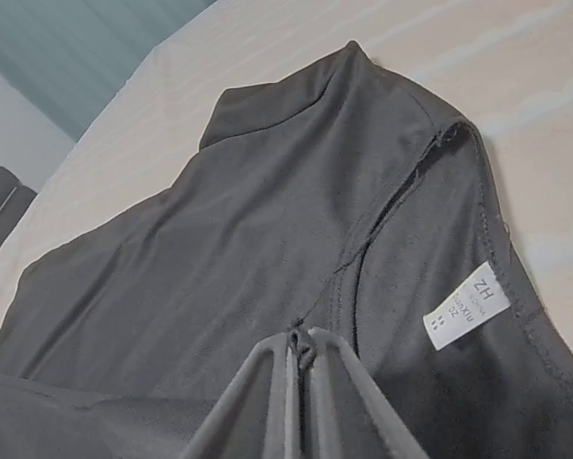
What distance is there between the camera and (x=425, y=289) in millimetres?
147

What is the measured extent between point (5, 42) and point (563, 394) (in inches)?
105.87

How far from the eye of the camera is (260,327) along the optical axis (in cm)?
19.7

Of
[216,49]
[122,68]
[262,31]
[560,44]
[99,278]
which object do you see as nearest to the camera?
[560,44]

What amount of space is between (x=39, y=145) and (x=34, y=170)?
0.587 feet

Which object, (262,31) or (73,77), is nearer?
(262,31)

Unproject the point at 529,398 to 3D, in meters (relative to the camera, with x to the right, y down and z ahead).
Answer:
(0.075, 0.057, 0.107)

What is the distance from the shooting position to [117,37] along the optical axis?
169.6cm

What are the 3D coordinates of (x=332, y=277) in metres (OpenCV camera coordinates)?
(0.022, 0.023, 0.184)

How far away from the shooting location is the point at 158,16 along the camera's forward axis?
1562 millimetres

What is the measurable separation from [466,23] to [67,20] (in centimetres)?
213.5

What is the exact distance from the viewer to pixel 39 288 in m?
0.444

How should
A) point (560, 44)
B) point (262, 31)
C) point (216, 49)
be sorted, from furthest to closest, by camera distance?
point (216, 49) > point (262, 31) > point (560, 44)

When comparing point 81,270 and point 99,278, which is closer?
point 99,278

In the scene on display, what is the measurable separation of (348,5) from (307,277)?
0.345m

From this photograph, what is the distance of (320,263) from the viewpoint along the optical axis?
0.194 m

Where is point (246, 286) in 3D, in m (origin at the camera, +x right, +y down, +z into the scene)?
(-0.022, 0.032, 0.214)

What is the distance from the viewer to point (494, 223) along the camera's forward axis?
14.3cm

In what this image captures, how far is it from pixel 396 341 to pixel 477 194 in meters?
0.069

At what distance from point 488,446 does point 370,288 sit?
8.0 centimetres

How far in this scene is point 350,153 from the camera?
0.219m

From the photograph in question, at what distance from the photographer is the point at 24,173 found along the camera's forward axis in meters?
2.122
